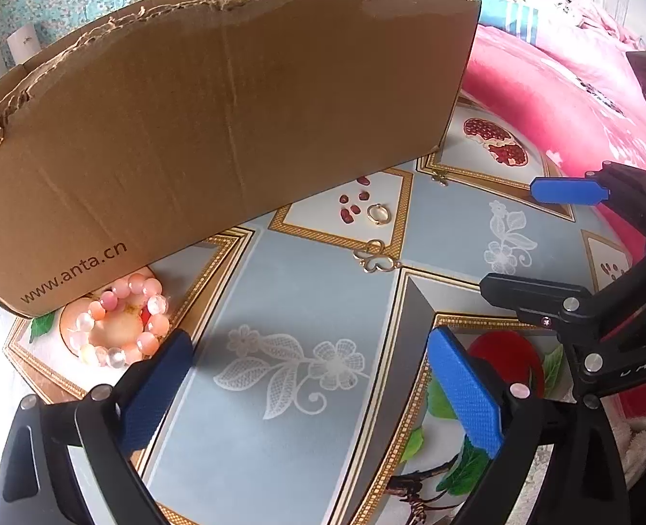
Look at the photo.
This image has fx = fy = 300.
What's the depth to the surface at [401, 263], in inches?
That's 5.5 in.
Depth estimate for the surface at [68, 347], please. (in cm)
Close to 10.7 cm.
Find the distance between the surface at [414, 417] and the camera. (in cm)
The surface at [414, 417] sits about 10.2 cm away.
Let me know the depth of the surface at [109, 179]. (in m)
Looks like 0.087 m.
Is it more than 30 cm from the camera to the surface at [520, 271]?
no
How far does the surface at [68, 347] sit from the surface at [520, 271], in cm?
Looks like 24.8 cm.
